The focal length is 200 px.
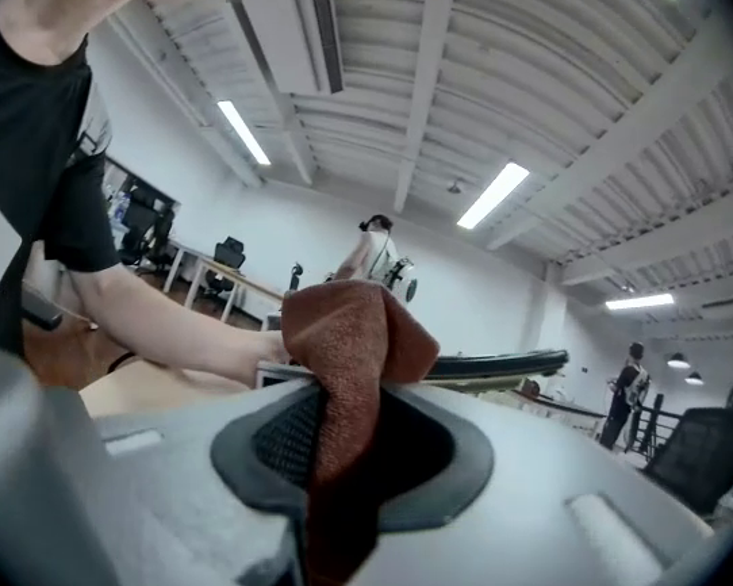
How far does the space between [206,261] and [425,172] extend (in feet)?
10.115

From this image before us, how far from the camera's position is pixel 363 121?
2127 mm

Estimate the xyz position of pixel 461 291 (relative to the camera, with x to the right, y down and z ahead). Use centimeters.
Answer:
(164.0, -0.9, 335.0)

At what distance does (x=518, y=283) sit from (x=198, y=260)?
5.772m

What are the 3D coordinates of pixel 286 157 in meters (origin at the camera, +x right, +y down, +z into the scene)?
(-1.543, -2.601, 3.274)

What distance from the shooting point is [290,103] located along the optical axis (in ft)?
6.500

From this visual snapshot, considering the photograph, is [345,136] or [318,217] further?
[318,217]

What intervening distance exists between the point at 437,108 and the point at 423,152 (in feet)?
2.272

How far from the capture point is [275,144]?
292.3 centimetres

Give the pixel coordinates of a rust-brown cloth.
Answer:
(355, 339)

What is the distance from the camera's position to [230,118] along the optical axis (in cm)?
181.8

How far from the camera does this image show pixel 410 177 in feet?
8.337

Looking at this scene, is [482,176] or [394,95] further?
[482,176]

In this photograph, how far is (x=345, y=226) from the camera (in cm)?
350.5

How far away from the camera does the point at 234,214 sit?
3.564 metres

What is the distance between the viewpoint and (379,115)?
1.946 metres

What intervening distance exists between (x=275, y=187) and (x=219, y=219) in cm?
139.5

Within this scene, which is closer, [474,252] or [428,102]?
[428,102]
